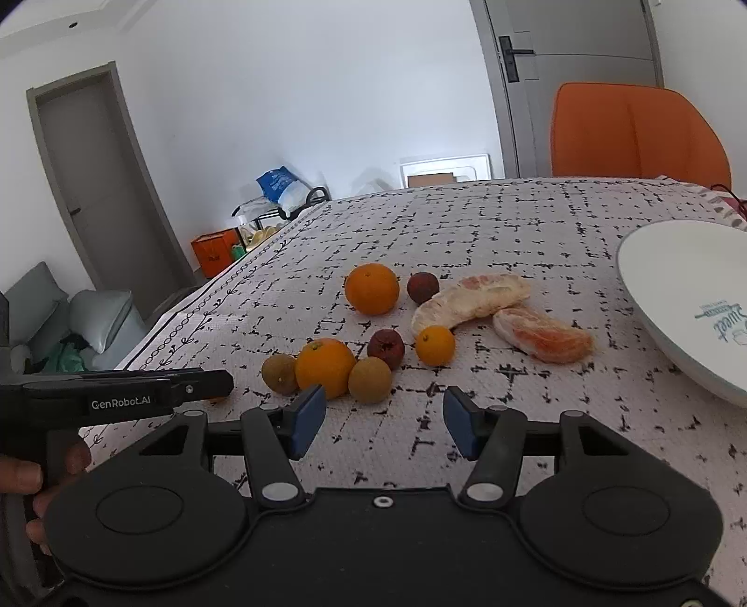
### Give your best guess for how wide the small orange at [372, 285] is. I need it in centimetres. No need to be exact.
4 cm.

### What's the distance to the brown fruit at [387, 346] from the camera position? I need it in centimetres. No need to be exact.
22 cm.

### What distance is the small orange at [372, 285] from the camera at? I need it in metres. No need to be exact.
0.26 m.

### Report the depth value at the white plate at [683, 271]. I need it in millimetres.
198 mm.

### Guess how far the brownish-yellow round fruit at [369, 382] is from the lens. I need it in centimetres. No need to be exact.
19 cm.

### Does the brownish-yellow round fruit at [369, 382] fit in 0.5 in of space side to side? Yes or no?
No.

